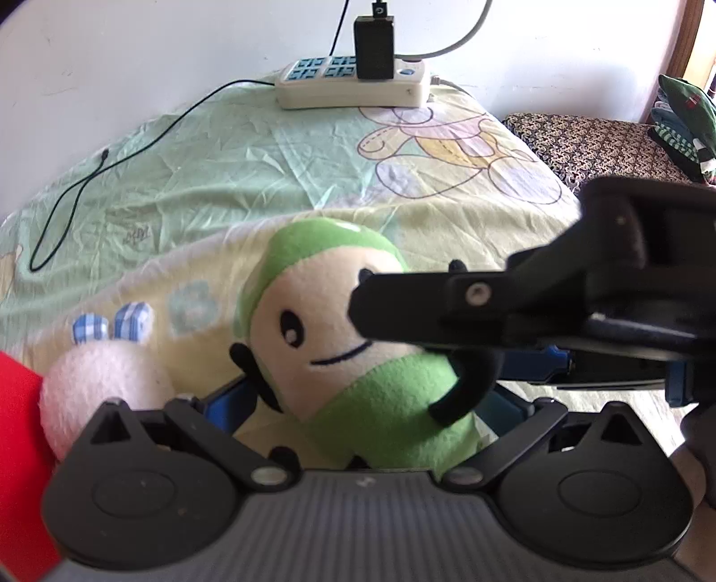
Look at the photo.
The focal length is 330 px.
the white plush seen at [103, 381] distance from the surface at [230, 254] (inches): 5.0
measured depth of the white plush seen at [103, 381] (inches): 4.1
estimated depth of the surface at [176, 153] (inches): 11.6
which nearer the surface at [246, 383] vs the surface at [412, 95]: surface at [246, 383]
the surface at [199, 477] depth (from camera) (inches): 2.1
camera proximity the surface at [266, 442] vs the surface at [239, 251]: surface at [266, 442]
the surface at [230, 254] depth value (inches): 8.3
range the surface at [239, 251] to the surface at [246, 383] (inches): 4.6
